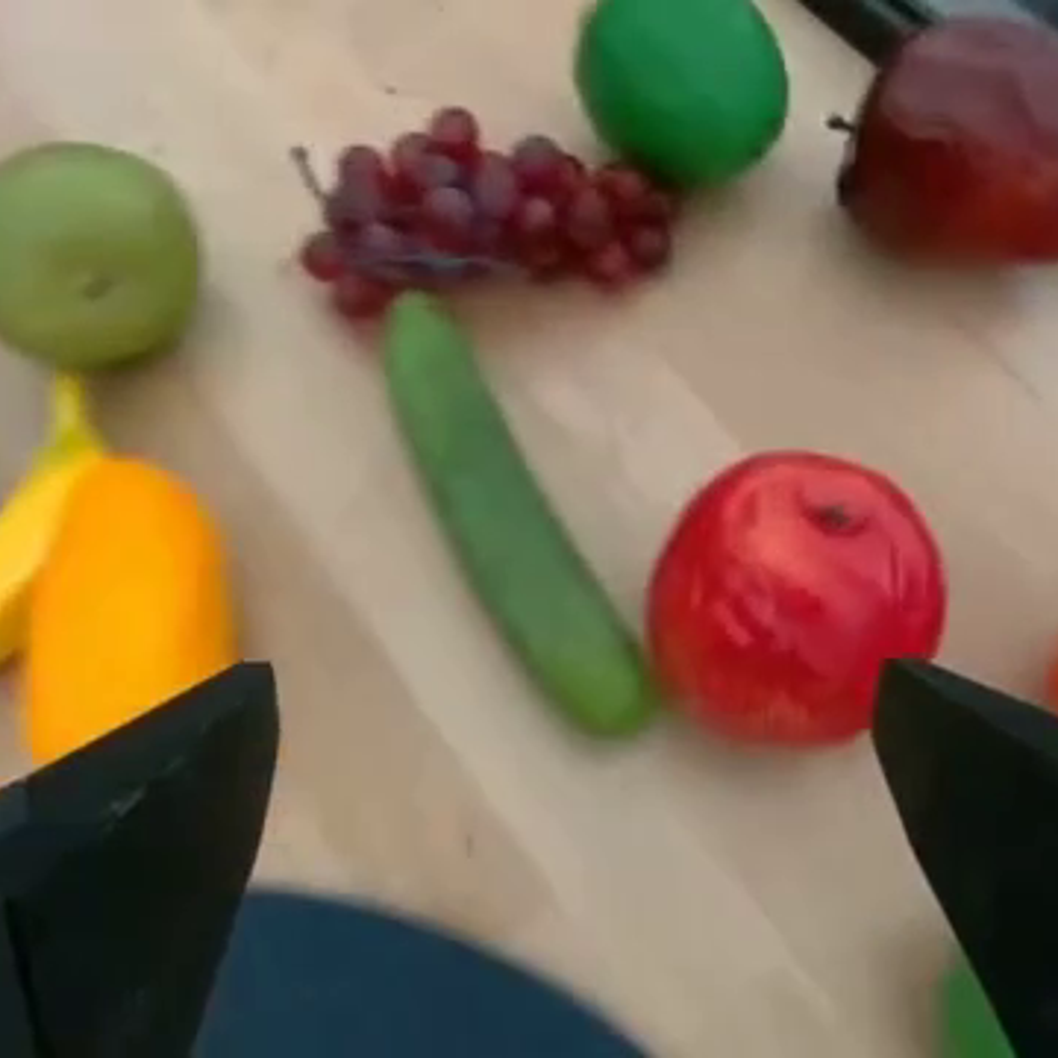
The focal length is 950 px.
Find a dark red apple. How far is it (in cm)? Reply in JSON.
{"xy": [985, 171], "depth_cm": 29.2}
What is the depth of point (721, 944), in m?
0.268
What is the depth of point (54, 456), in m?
0.315
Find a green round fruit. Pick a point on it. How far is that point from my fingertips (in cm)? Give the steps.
Where the fingertips would meet: at (575, 695), depth: about 10.9 cm
Green round fruit: at (677, 63), depth: about 32.2 cm
Ahead = object depth - fingertip depth = 32.2 - 10.9 = 21.3 cm
Right of the fingertips: about 5.6 cm
Down from the fingertips: about -17.9 cm
Straight-line distance = sqrt(ahead^2 + right^2 + down^2) = sqrt(21.3^2 + 5.6^2 + (-17.9)^2) = 28.4 cm
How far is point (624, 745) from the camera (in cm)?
29.1
